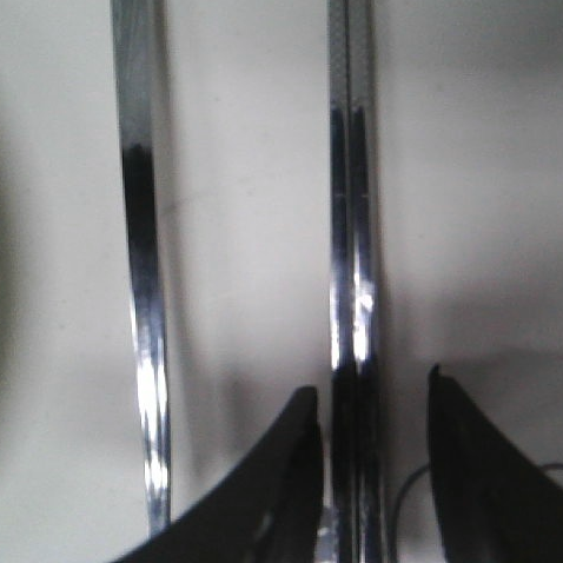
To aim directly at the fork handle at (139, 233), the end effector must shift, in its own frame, up.
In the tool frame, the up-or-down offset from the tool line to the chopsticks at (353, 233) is 1.3 inches up.
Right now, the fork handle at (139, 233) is 2.6 inches from the gripper tips.
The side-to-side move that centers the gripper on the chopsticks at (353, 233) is 0.2 inches left.
